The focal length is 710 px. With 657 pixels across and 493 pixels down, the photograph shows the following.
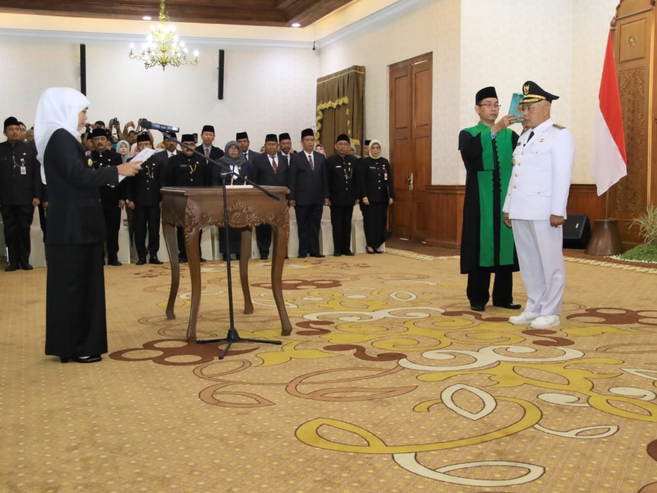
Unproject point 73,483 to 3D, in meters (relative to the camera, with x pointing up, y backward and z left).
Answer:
(-0.74, -2.20, 0.80)

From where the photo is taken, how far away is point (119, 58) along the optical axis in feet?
43.5

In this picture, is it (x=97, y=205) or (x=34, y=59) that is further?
(x=34, y=59)

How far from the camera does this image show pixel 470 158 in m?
5.05

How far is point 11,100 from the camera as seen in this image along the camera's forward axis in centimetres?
1268

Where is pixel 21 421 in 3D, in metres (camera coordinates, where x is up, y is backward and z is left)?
(-0.70, -2.81, 1.22)

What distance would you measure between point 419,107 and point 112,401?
8643 millimetres

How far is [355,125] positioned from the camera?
497 inches

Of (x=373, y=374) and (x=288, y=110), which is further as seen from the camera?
(x=288, y=110)

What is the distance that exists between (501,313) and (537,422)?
2.36 m

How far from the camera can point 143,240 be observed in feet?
28.1

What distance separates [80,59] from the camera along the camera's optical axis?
42.7ft

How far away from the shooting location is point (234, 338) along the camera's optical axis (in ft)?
13.4

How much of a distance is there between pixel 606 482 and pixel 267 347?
7.32ft

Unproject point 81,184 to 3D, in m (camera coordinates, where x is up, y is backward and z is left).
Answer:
(0.32, -3.64, 1.28)

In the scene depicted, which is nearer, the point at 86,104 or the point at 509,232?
the point at 86,104

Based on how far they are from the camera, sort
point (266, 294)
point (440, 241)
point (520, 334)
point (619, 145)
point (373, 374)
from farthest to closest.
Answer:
point (440, 241)
point (619, 145)
point (266, 294)
point (520, 334)
point (373, 374)

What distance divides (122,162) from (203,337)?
5.16m

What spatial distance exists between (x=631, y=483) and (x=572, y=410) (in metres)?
0.69

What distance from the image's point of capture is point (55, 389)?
3.26m

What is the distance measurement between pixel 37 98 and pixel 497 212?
10.5 meters

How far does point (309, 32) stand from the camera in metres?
14.4

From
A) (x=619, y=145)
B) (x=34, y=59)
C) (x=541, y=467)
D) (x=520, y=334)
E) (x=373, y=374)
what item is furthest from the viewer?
(x=34, y=59)
